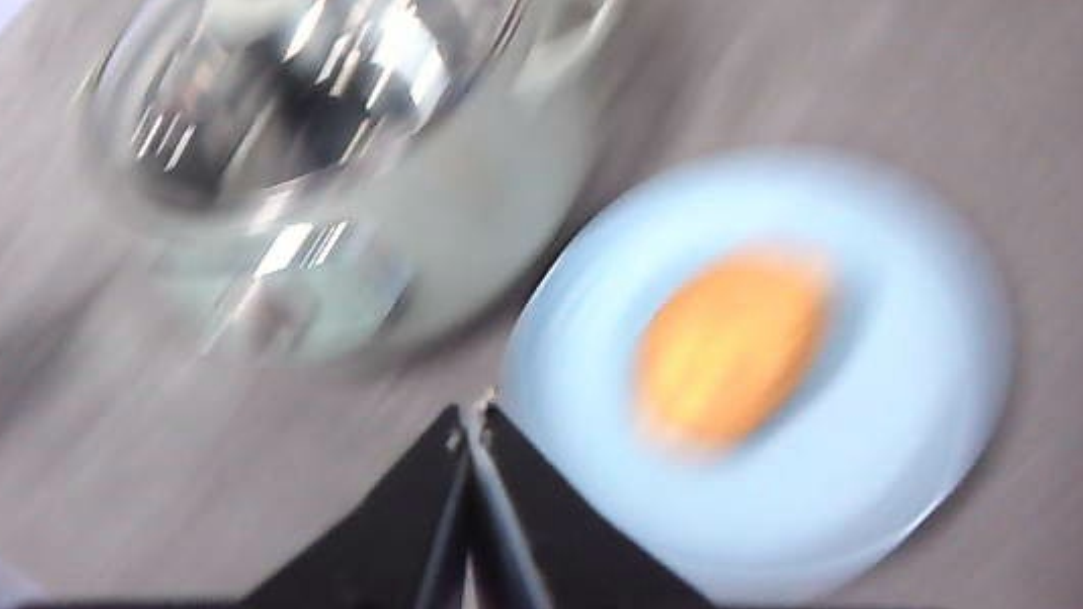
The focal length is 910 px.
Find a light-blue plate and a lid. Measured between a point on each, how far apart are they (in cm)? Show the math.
Light-blue plate: at (786, 516), depth ≈ 36.7 cm
Lid: at (278, 11), depth ≈ 43.1 cm
Offset in the image plane ≈ 30.9 cm
Depth offset = 43.1 − 36.7 = 6.4 cm
Distance = √(offset in the image plane² + depth offset²) = √(30.9² + 6.4²) = 31.6 cm
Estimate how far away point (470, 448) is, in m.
0.113
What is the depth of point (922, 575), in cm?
34.3
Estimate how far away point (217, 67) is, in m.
0.508
